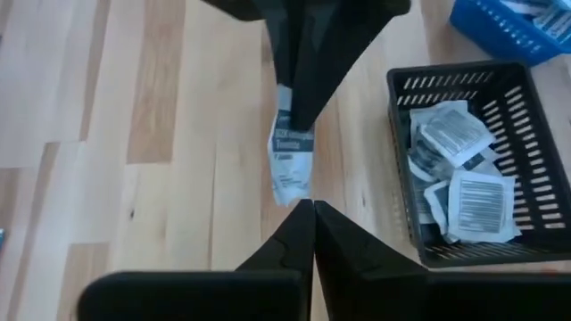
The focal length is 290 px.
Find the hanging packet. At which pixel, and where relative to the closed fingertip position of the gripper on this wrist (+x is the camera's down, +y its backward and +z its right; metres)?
(292,160), offset (-0.019, -0.022, -0.008)

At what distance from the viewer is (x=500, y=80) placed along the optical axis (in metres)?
0.244

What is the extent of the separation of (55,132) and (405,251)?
353mm

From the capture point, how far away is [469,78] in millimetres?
245

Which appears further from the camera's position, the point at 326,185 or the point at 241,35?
the point at 241,35

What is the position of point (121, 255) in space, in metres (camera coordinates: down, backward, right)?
(0.083, -0.253, -0.145)

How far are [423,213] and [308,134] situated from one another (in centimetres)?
15.0

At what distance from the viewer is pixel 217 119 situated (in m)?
0.287

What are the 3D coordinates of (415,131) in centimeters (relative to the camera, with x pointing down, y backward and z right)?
(-2.8, -26.7, 11.9)

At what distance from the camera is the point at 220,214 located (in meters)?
0.260

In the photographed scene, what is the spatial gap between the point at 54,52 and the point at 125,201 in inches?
7.83

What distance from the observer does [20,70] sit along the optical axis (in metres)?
0.314

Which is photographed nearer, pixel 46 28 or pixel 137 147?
pixel 137 147

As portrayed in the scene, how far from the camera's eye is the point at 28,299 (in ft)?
0.808

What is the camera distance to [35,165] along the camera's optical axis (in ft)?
0.925

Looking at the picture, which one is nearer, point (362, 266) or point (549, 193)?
point (362, 266)

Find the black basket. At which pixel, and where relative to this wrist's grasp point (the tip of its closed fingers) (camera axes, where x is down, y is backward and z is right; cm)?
[508, 134], offset (-4.2, -13.4, 17.8)

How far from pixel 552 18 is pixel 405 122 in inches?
6.30

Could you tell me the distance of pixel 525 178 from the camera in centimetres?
22.9
